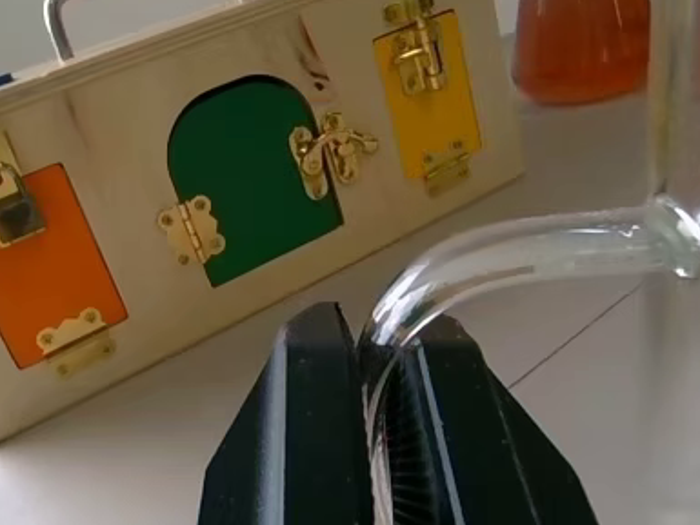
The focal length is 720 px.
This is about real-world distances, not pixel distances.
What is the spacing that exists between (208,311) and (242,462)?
0.254m

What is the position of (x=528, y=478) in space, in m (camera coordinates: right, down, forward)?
(0.016, 0.020, 0.066)

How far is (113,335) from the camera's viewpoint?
0.293 meters

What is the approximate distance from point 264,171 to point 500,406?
244 millimetres

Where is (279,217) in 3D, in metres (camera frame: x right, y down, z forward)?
(-0.031, -0.020, 0.316)

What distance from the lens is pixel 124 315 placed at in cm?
29.4

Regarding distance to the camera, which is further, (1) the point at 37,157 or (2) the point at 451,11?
(2) the point at 451,11

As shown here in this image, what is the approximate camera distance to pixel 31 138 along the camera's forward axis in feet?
0.847

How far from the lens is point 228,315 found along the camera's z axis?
1.054 feet

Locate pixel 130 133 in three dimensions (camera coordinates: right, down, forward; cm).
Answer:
(-8.6, -5.0, 27.4)

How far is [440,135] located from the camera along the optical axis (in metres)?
0.346

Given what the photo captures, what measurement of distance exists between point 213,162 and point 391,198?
0.091m

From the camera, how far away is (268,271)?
0.323 m

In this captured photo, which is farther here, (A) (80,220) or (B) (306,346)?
(A) (80,220)

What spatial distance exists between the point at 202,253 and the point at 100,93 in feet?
0.253

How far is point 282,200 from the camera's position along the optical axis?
0.314 metres

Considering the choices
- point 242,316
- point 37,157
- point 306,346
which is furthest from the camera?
point 242,316

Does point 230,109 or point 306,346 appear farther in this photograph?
point 230,109

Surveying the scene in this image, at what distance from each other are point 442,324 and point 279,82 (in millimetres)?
234

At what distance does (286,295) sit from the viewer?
0.335 m

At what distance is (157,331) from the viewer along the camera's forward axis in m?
0.304

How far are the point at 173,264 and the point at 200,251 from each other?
13 millimetres

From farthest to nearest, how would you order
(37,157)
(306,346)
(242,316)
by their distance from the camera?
(242,316) → (37,157) → (306,346)
